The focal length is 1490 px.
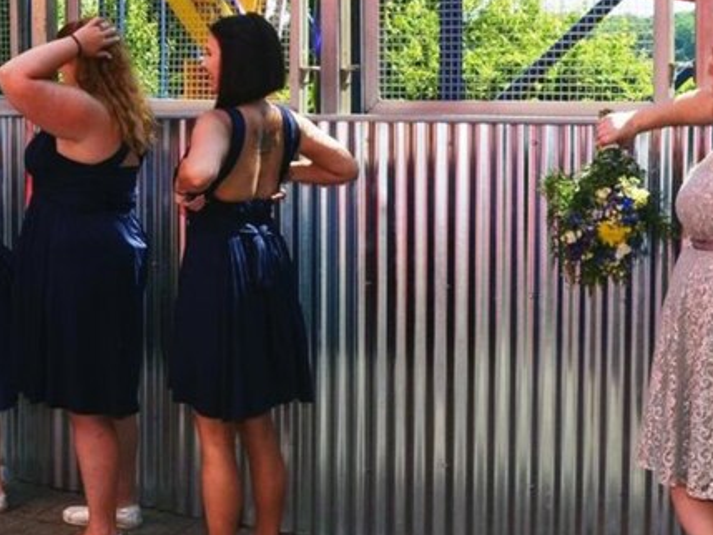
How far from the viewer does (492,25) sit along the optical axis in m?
5.13

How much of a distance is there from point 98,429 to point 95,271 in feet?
1.84

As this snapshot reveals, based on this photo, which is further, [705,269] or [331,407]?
[331,407]

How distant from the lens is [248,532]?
18.3ft

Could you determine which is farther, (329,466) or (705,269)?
(329,466)

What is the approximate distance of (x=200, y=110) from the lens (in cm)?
576

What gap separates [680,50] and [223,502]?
2.07 metres

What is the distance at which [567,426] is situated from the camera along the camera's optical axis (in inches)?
193

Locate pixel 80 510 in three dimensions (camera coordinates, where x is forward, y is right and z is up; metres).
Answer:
(5.67, -1.06, -0.93)

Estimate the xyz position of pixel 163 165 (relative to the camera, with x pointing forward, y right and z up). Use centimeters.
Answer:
(579, -75, 40)

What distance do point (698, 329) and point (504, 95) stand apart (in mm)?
1389

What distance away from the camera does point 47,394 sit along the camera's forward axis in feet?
16.7

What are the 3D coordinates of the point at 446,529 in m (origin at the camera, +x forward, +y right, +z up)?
(5.20, 0.31, -0.91)

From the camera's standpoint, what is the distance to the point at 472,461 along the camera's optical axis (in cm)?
511

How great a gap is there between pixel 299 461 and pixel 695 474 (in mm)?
1835

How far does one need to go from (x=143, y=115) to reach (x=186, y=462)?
1.49 m

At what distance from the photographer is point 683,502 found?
4.12 metres

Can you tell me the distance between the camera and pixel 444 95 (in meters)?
5.22

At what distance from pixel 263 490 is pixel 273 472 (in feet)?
0.23

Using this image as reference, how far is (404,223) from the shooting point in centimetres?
518
